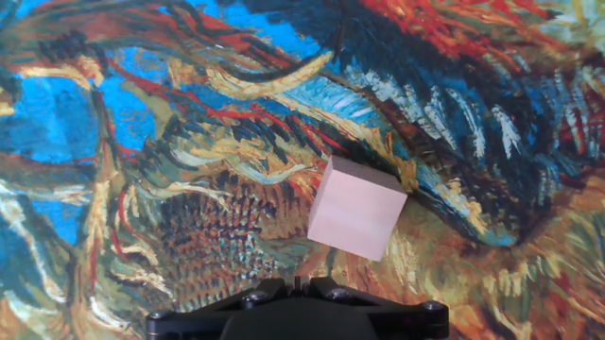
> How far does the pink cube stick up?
5.7 cm
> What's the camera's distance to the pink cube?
31.8 cm
